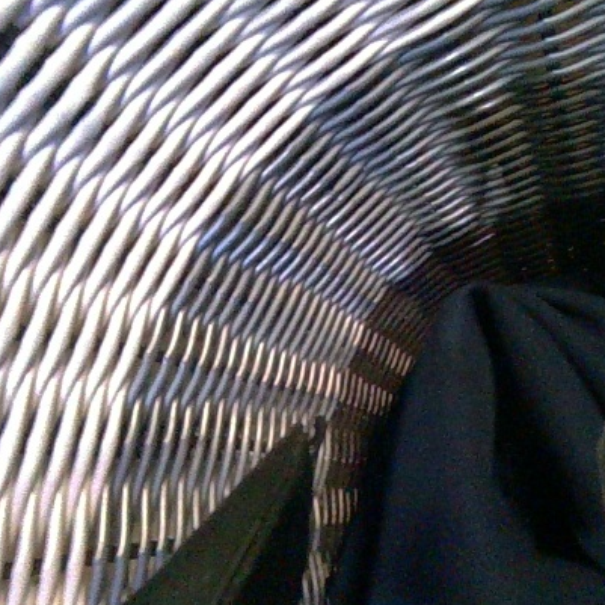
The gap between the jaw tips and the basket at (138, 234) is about 141 millimetres.
